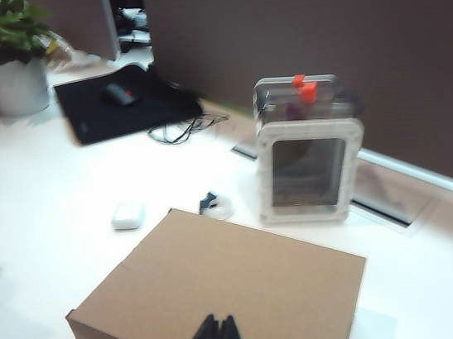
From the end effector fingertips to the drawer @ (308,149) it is 16.8 inches.
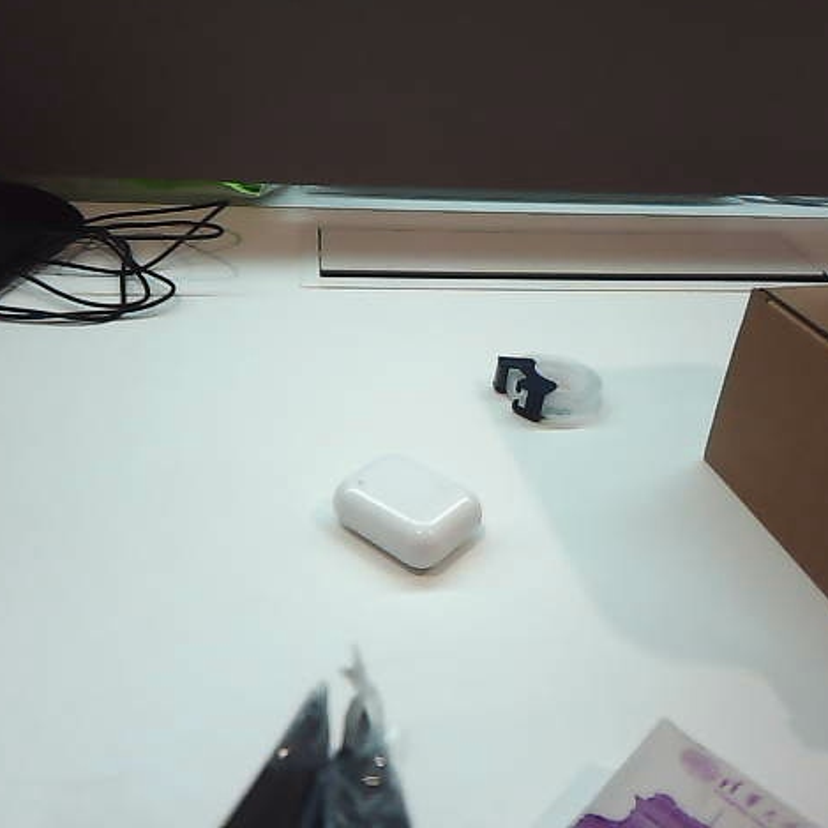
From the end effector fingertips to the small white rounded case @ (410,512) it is 8.4 inches.
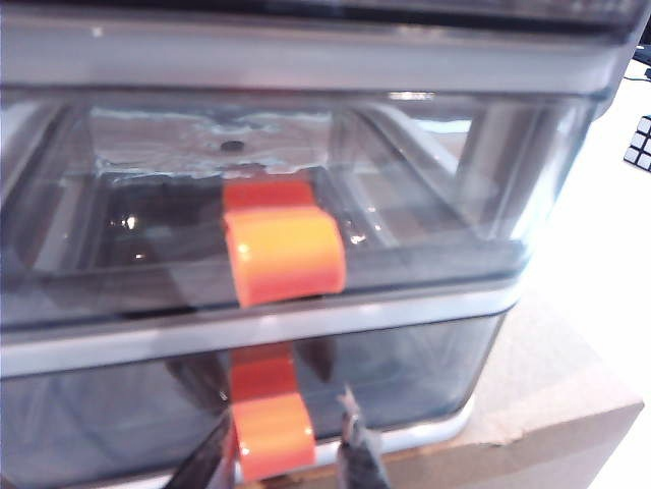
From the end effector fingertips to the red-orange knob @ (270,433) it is 0.2 inches.
